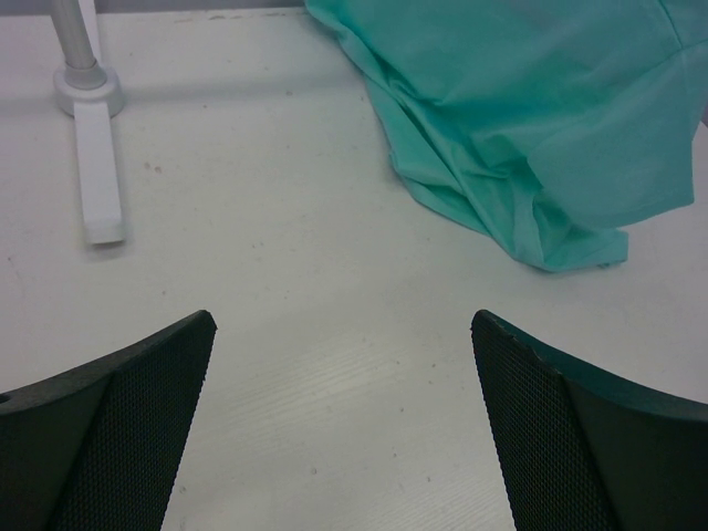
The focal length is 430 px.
How far away does the t-shirt seen at 531,122 sit from the point where this was shot?
Depth: 16.3 inches.

Depth of the spot at pixel 455,258 minus depth of the spot at pixel 70,407?
The spot at pixel 455,258 is farther by 14.5 inches.

In terms of depth, which comes first from the camera: the spot at pixel 447,476 or the spot at pixel 558,355?
The spot at pixel 558,355 is closer.

Next, the distance between the spot at pixel 48,125 and the t-shirt seen at 531,122.
Just about 18.4 inches.

What's the depth of the spot at pixel 615,416 in this frame?
2.8 inches from the camera.

Distance from the spot at pixel 558,355 to the spot at pixel 615,416?
Straight line: 1.2 inches.

